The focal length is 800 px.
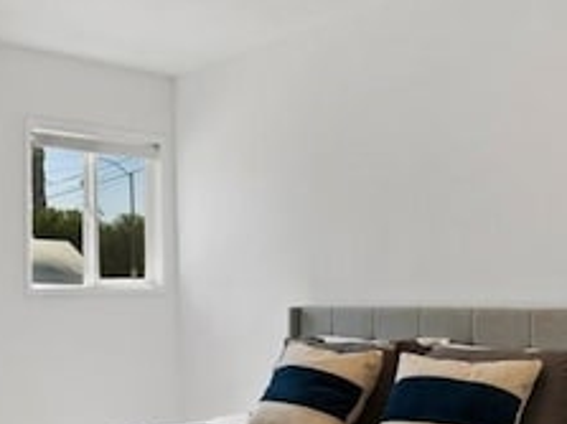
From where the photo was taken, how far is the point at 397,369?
316cm

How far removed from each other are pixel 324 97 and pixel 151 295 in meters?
1.58

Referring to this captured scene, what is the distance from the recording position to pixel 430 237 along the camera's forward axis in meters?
3.77

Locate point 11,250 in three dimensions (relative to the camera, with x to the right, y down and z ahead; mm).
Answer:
(-1480, 201, 4169)

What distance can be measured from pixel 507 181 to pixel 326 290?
1.03 metres

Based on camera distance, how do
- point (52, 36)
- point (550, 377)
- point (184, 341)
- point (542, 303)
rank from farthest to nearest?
point (184, 341)
point (52, 36)
point (542, 303)
point (550, 377)

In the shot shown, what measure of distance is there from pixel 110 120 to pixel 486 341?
2.47 meters

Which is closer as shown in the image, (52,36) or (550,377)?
(550,377)

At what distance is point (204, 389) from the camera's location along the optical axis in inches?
186

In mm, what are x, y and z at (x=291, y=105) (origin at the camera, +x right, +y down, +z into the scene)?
(14, -554, 4379)

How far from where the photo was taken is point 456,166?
3.71 meters

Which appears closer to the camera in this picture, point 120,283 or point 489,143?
point 489,143

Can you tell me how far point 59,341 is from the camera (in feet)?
14.2

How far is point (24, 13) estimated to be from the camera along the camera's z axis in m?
3.77

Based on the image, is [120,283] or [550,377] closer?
[550,377]

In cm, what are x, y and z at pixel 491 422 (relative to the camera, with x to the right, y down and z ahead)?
(64, 67, 268)

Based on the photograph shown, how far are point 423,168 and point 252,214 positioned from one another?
3.49ft

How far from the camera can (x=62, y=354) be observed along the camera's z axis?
4.35m

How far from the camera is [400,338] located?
3.69m

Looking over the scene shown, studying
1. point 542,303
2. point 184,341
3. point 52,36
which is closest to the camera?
point 542,303

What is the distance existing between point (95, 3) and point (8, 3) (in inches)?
15.9

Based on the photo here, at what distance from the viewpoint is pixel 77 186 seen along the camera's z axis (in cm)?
465

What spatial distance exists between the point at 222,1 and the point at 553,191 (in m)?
1.65
